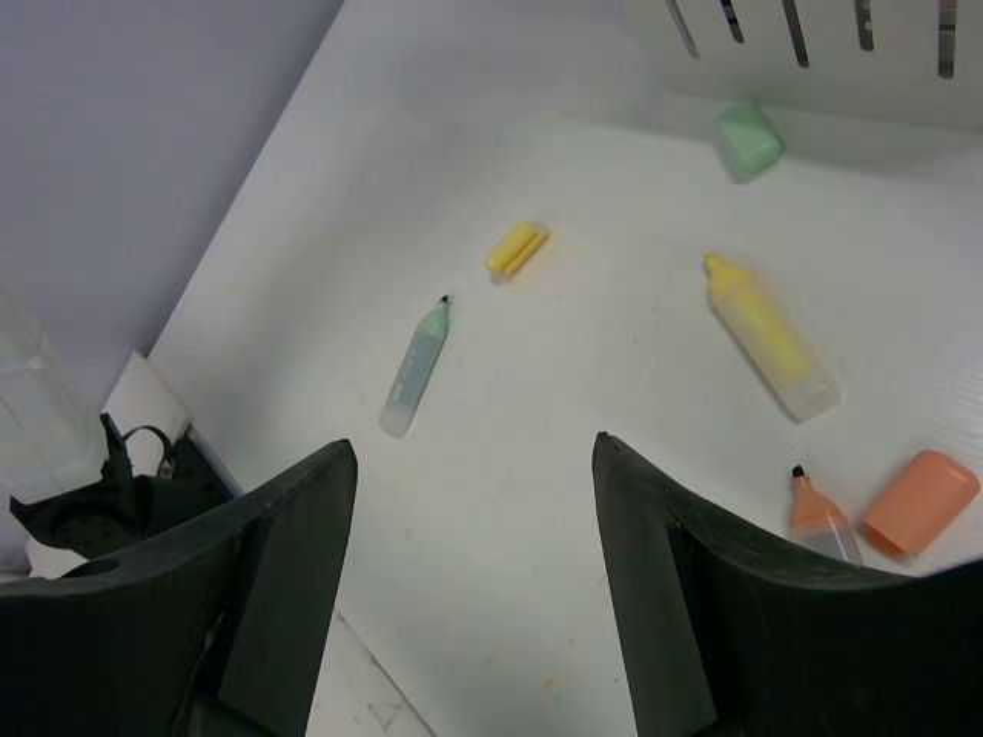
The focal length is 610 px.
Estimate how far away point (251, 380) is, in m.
0.56
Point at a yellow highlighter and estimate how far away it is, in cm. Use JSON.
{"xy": [784, 356], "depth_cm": 28.5}
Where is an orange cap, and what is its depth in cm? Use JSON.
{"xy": [933, 490], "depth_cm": 23.4}
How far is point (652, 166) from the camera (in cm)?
37.6
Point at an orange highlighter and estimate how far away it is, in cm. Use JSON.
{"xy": [820, 528], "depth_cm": 25.6}
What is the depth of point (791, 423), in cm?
28.6
